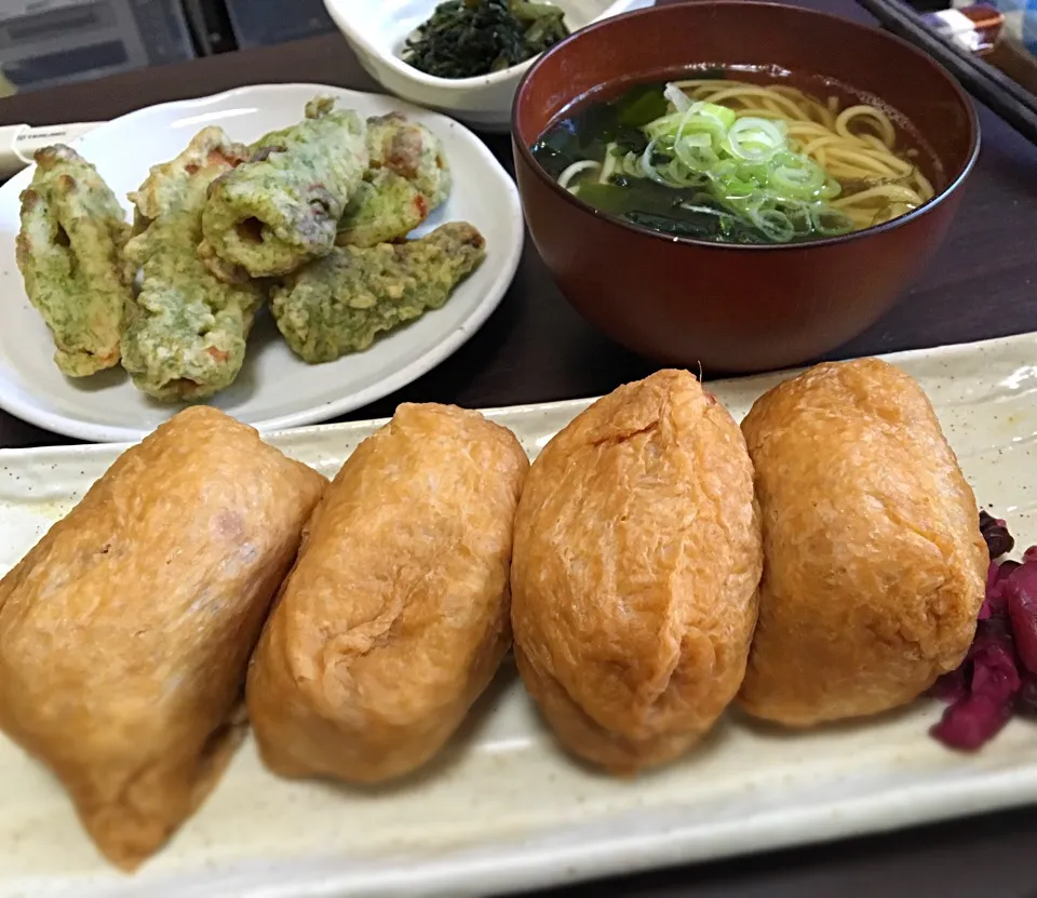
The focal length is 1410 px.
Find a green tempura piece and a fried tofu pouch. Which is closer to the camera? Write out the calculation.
Green tempura piece: pixel (183, 285), depth ~ 36.4 cm
Fried tofu pouch: pixel (637, 572), depth ~ 26.6 cm
Comparison: 26.6 < 36.4
Closer: fried tofu pouch
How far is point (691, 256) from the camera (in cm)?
31.1
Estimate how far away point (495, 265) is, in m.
0.383
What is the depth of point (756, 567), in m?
0.276
